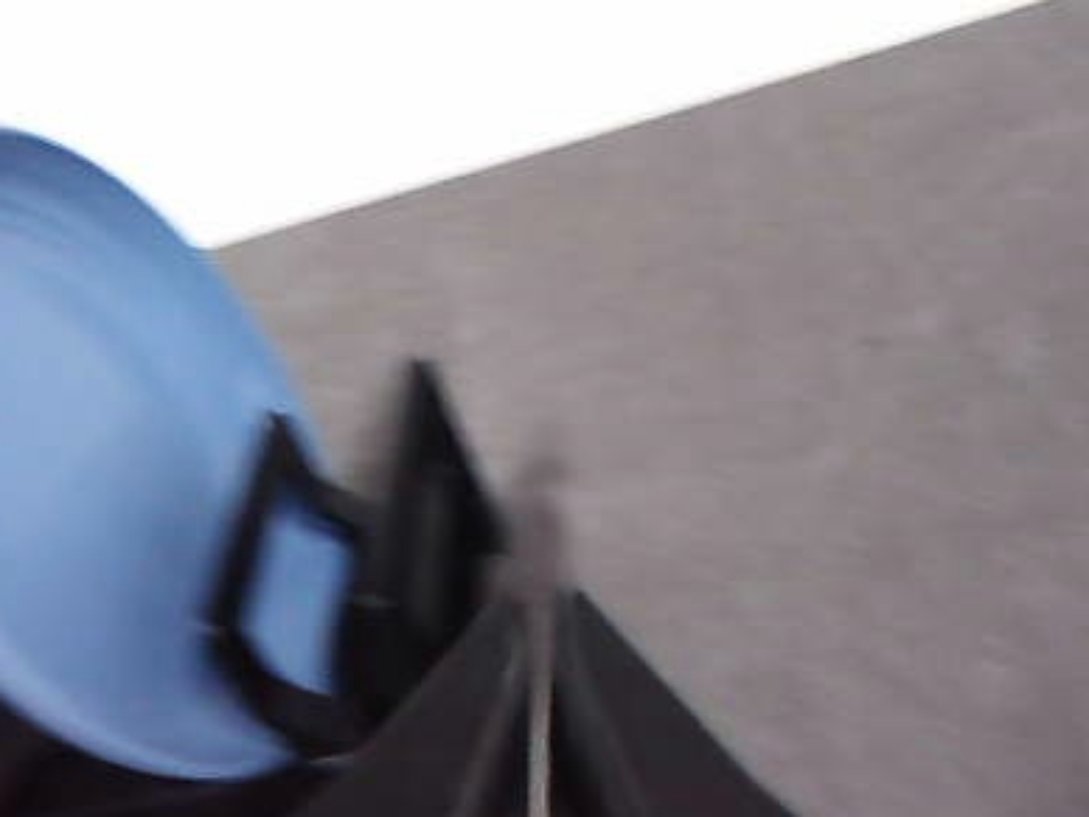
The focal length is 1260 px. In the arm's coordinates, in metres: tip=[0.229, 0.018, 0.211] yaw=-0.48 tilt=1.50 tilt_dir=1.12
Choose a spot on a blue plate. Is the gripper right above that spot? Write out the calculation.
Blue plate: pixel (63, 475)
Going straight down, the gripper lands: below the picture
Offset right in the picture ≈ -0.165 m
Offset up in the picture ≈ 0.212 m
Picture right, in the arm's axes = (cos(yaw), sin(yaw)) = (cos(-0.48), sin(-0.48)) = (0.887, -0.462)
Picture up, in the arm's axes = (-sin(yaw), cos(yaw)) = (0.462, 0.887)
Move = offset right × picture right + offset up × picture up = -0.165 × (0.887, -0.462) + 0.212 × (0.462, 0.887) = (-0.048, 0.264) m
Goal = tip + move = (0.229, 0.018) + (-0.048, 0.264) = (0.181, 0.282) m
Length of the move = √((-0.048)² + 0.264²) = 0.268 m
Lined up (within 0.02 m)? 0.268 ≥ 0.02, so no
